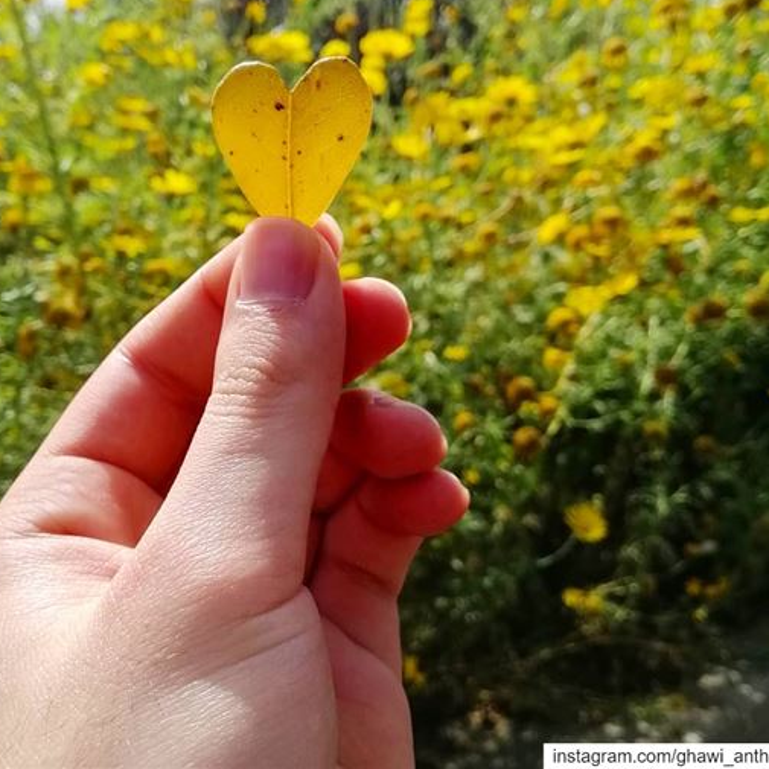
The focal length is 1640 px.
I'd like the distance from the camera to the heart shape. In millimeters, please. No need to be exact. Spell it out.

two hundred ninety-seven millimetres

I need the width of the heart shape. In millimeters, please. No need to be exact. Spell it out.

twenty-eight millimetres

